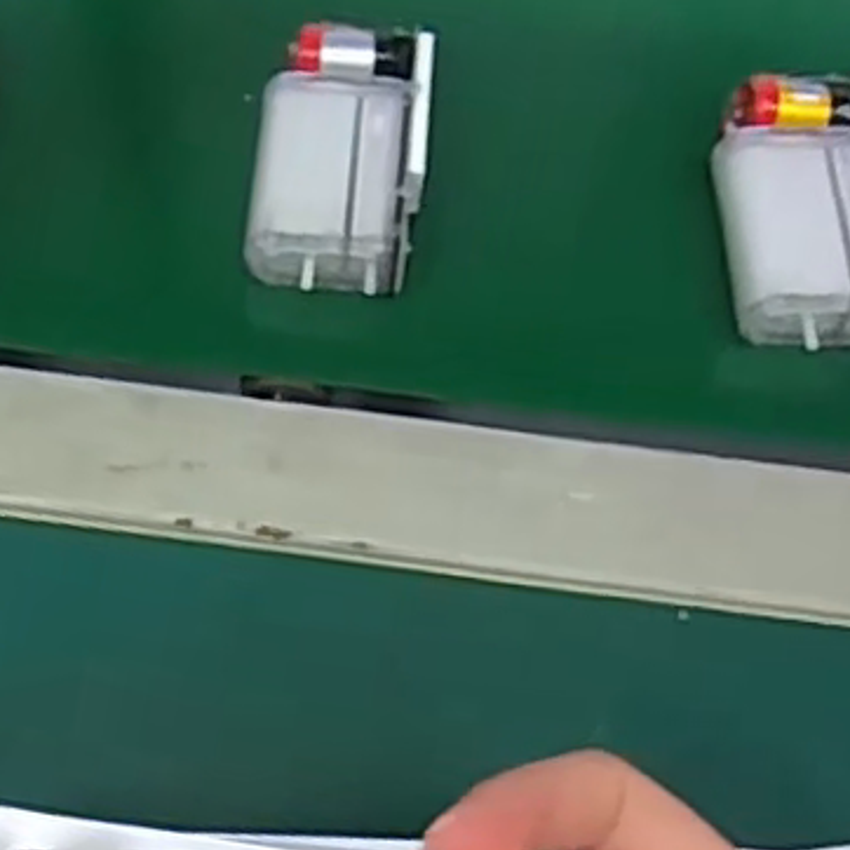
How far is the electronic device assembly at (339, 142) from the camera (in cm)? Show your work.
Edge pixels: (351, 25), (316, 291)
Physical size ≈ 7.1 cm
Size in pixels = √((351 - 316)² + (291 - 25)²) = 268 px
Focal length ≈ 1380 px
Depth = focal length × physical size / size in pixels = 1380 × 7.1 / 268 = 36.6 cm
